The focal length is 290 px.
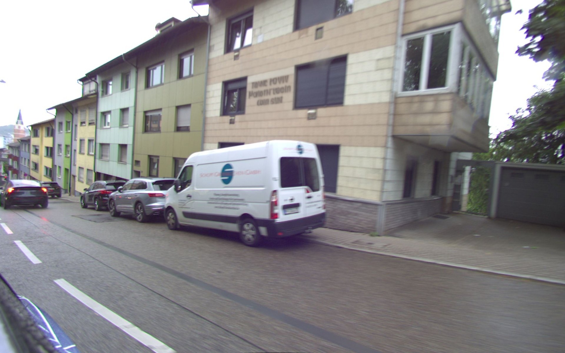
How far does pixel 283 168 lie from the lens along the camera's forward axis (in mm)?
6466

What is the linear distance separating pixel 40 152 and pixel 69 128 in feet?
55.3

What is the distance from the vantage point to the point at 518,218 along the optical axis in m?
11.7

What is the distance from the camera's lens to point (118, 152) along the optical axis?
73.3 ft

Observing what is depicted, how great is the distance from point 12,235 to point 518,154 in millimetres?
26155

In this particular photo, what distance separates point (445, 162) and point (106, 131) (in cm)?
2425

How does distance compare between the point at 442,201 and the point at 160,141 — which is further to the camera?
the point at 160,141

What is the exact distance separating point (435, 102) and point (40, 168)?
56.0m

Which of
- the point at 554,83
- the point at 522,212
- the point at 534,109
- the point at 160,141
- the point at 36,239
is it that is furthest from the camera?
the point at 534,109

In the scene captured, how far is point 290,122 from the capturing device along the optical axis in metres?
10.4

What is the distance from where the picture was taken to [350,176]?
877 centimetres

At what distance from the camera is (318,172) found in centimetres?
749

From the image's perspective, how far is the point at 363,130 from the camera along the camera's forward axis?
8459 mm

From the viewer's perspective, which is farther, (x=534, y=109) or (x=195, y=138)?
(x=534, y=109)

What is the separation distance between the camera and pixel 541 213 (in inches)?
439

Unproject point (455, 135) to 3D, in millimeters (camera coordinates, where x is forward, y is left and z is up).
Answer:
(7480, -4520, 986)

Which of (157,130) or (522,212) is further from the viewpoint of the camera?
(157,130)

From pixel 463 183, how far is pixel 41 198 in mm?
20858

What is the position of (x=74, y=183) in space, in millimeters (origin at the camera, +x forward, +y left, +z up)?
(32109, 22262, -825)

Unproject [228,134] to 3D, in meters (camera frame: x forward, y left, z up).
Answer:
(12.87, 2.16, 1.75)

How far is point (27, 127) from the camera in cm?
5189

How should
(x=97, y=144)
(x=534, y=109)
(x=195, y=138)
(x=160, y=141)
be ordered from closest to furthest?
(x=195, y=138) → (x=160, y=141) → (x=534, y=109) → (x=97, y=144)

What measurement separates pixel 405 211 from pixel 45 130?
51.3 meters
